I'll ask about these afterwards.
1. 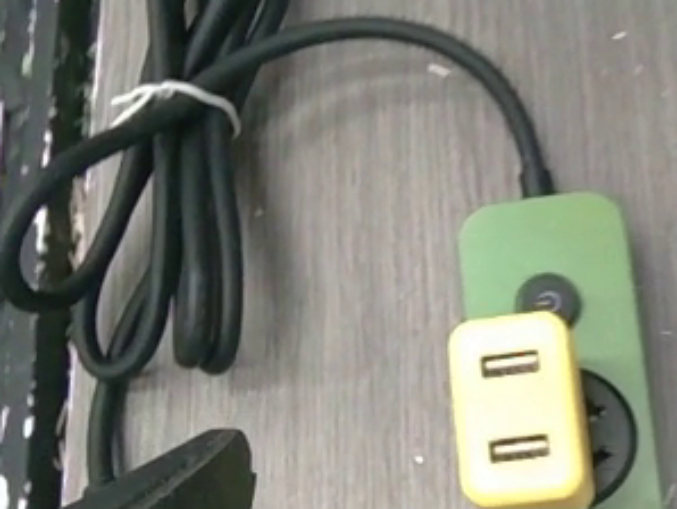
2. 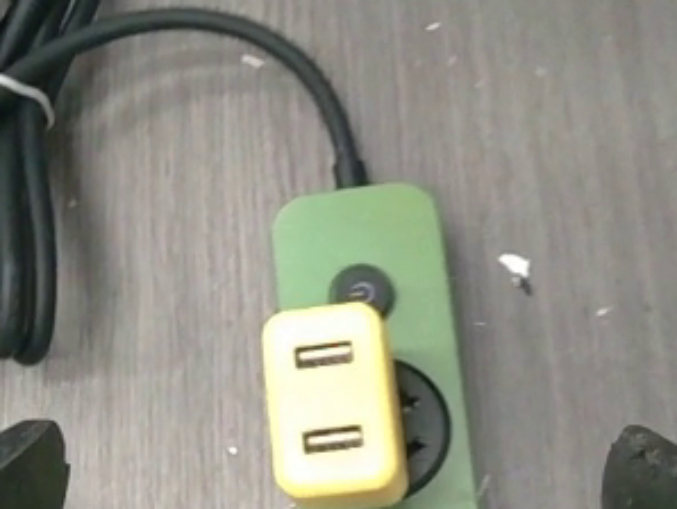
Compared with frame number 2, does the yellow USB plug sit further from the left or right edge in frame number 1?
left
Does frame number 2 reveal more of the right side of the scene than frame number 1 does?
yes
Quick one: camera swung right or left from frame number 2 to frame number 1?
left
